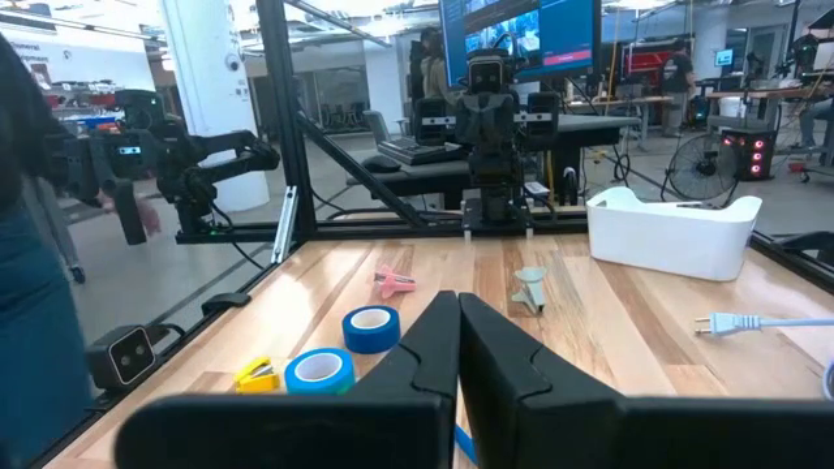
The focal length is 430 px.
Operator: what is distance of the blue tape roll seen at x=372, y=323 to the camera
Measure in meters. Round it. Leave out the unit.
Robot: 0.47
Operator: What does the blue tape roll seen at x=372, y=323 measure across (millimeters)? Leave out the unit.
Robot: 58
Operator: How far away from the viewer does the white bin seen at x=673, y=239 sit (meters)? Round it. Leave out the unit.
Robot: 0.54
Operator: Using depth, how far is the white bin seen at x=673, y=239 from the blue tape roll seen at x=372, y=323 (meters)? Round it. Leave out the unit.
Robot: 0.39
